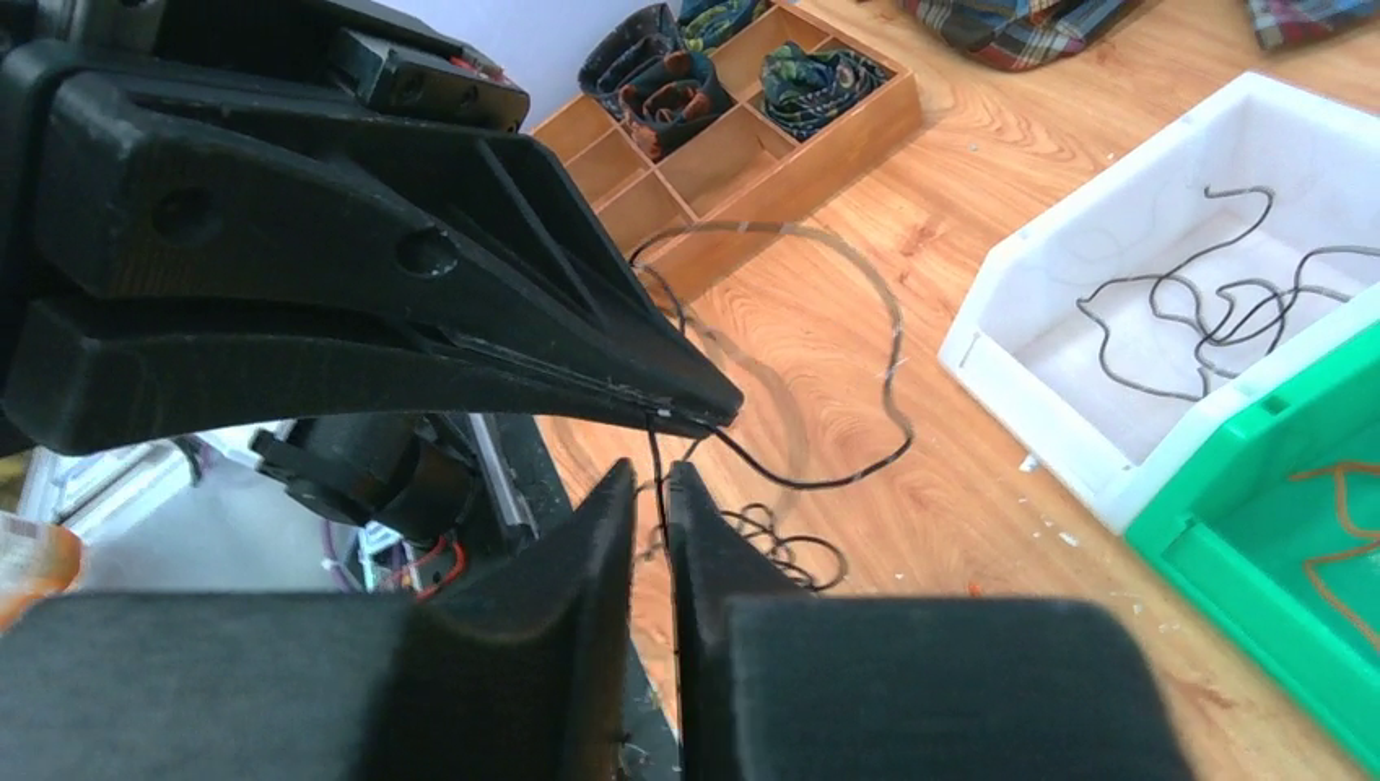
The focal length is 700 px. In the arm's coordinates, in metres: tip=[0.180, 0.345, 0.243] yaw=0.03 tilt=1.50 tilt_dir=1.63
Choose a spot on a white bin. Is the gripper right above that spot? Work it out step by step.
White bin: pixel (1266, 137)
Spot straight below the gripper: (880, 700)
Error right in the picture ≈ 0.222 m
Error up in the picture ≈ 0.204 m
Picture right, in the arm's axes = (cos(yaw), sin(yaw)) = (cos(0.03), sin(0.03)) = (1.000, 0.030)
Picture up, in the arm's axes = (-sin(yaw), cos(yaw)) = (-0.030, 1.000)
Move = error right × picture right + error up × picture up = 0.222 × (1.000, 0.030) + 0.204 × (-0.030, 1.000) = (0.216, 0.211) m
New position = tip + move = (0.180, 0.345) + (0.216, 0.211) = (0.396, 0.556) m
Length of the move = √(0.216² + 0.211²) = 0.302 m
Lined up (within 0.02 m)? 0.302 ≥ 0.02, so no
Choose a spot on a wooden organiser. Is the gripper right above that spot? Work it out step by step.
Wooden organiser: pixel (707, 179)
Spot straight below the gripper: (880, 700)
Error right in the picture ≈ -0.069 m
Error up in the picture ≈ 0.383 m
Picture right, in the arm's axes = (cos(yaw), sin(yaw)) = (cos(0.03), sin(0.03)) = (1.000, 0.030)
Picture up, in the arm's axes = (-sin(yaw), cos(yaw)) = (-0.030, 1.000)
Move = error right × picture right + error up × picture up = -0.069 × (1.000, 0.030) + 0.383 × (-0.030, 1.000) = (-0.080, 0.381) m
New position = tip + move = (0.180, 0.345) + (-0.080, 0.381) = (0.100, 0.726) m
Length of the move = √((-0.080)² + 0.381²) = 0.389 m
Lined up (within 0.02 m)? 0.389 ≥ 0.02, so no
